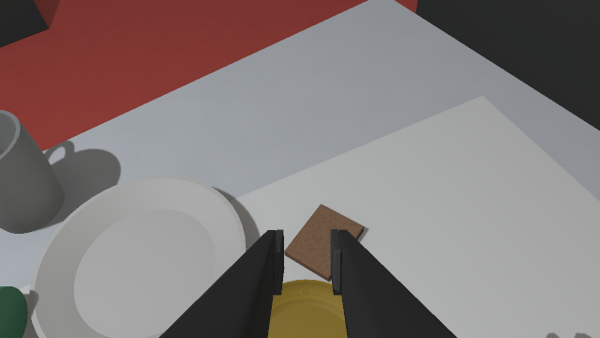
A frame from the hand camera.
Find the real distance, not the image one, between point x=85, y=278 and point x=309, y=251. 21.9 centimetres
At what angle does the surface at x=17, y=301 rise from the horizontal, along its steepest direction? 90 deg
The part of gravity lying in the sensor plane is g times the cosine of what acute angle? 51 deg
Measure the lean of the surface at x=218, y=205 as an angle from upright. 59 deg
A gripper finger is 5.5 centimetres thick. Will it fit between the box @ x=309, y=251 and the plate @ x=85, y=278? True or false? false
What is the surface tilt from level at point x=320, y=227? 0 deg
